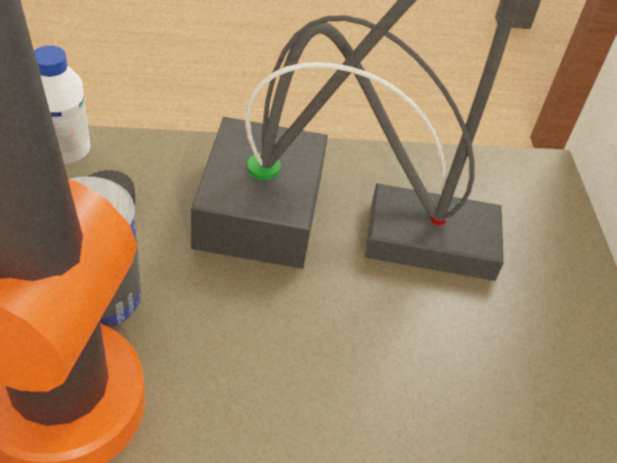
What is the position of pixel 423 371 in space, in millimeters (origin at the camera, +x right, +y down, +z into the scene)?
(95, 116, 646)

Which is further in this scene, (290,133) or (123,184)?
(123,184)

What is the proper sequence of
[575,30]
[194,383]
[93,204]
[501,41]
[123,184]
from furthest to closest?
[575,30]
[123,184]
[194,383]
[501,41]
[93,204]

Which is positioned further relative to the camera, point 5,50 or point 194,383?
point 194,383

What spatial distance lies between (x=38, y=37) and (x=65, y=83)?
5.681 ft

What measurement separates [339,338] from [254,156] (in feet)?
0.596

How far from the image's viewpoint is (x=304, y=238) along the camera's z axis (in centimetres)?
67.4

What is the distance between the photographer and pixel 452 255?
70.1cm

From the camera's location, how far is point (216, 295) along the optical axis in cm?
67.6

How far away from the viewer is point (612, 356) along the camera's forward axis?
677 millimetres

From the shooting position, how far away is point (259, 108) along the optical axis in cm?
217.2

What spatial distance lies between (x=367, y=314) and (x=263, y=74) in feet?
5.560

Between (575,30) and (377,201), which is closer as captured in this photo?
(377,201)

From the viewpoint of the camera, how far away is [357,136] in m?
2.136

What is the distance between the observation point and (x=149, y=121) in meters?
2.088

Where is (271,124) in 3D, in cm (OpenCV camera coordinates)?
(-3.2, -9.1, 66.6)

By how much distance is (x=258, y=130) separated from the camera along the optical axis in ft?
2.434

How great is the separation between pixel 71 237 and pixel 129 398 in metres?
0.170

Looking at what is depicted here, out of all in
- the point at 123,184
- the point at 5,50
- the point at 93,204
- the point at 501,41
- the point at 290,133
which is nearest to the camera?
the point at 5,50

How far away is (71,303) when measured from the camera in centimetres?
44.3

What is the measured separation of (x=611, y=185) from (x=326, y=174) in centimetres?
28.1

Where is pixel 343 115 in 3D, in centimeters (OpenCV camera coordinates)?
(9.9, -32.6, 219.2)

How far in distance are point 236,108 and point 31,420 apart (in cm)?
168.9
